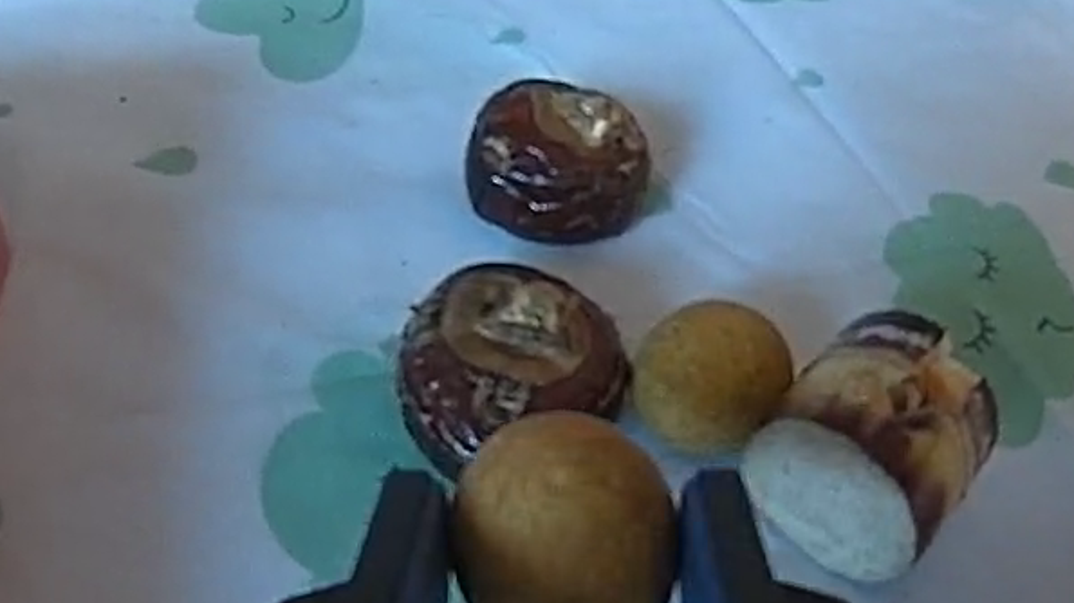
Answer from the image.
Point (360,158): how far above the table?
Approximately 0.0cm.
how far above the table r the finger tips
Approximately 3.3cm.
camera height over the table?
Approximately 14.5cm.
